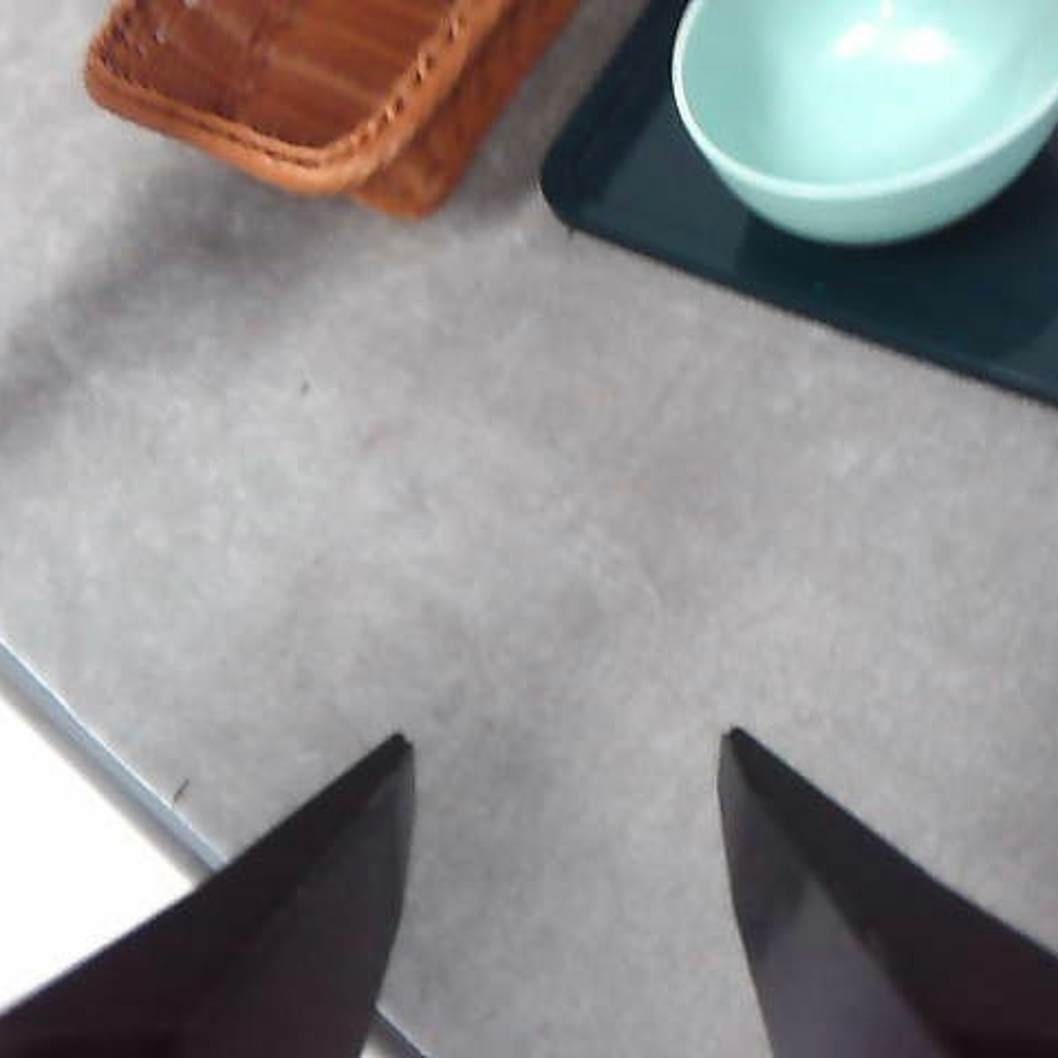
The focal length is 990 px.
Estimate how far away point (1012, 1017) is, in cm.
6.7
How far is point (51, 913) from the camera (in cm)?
34.8
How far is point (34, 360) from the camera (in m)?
0.462
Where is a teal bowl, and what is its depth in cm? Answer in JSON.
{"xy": [860, 120], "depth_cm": 34.5}
